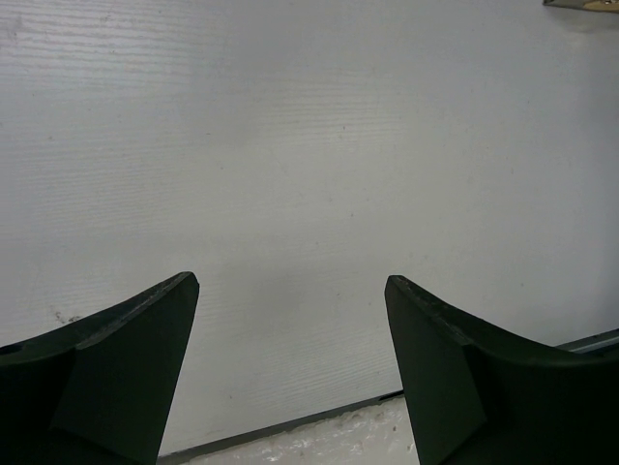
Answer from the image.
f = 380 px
Depth reading at the spot at pixel x=68, y=423?
Close to 6.9cm.

how much behind the spot at pixel x=153, y=104 is the spot at pixel x=395, y=61
The spot at pixel x=395, y=61 is farther by 5.1cm.

Please estimate how far the spot at pixel x=434, y=437 lies from the spot at pixel x=457, y=143.
Somewhere around 30.9cm.

